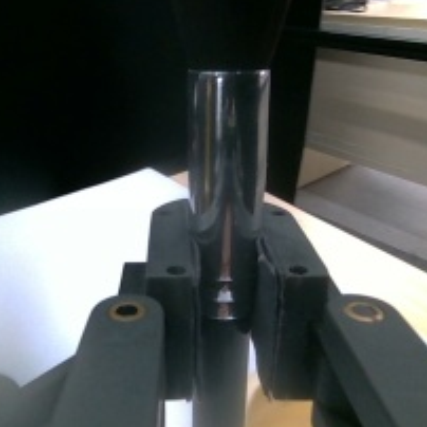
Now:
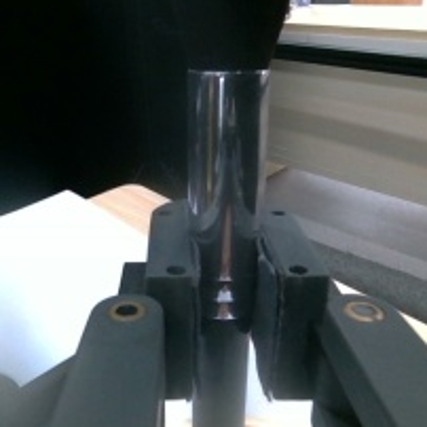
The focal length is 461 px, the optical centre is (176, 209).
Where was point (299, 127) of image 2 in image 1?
[368, 124]
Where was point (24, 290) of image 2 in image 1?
[110, 255]
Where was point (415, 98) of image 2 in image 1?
out of view
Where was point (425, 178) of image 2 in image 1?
out of view
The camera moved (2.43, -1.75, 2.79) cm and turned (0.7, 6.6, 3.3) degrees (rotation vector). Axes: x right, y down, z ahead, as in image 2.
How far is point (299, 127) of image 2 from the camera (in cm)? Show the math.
In image 1: (368, 124)
Lens distortion: small
With the camera's turn undone = (368, 124) rotated by (-0.7, -6.6, -3.3) degrees = (303, 124)
Shift in x = 303 - 299 = 4 px, too small to triangulate
Depth ~ 157.9 cm
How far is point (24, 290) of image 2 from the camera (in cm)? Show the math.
In image 1: (110, 255)
Lens distortion: small
With the camera's turn undone = (110, 255) rotated by (-0.7, -6.6, -3.3) degrees = (58, 267)
Shift in x = 58 - 24 = 34 px
Pixels from centre = 58 - 176 = -118 px
Depth = (focal length * move right - pixels from centre * move ahead) / shift = (461 * 2.43 - (-118) * 2.79) / 34 = (1120.23 - (-329.22)) / 34 = 1449.45 / 34 = 42.6 cm
